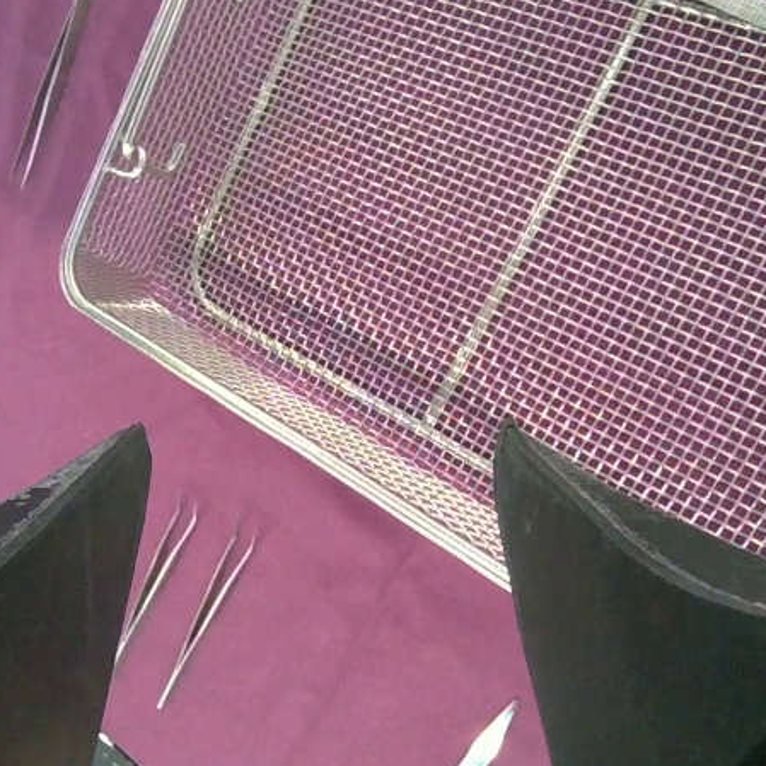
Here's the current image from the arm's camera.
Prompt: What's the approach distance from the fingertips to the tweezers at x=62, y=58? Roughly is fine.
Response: Something like 34 centimeters.

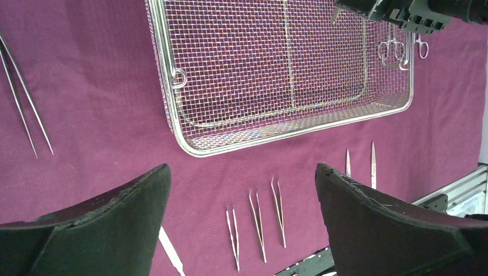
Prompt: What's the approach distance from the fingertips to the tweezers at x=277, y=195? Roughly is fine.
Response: Something like 8 centimeters.

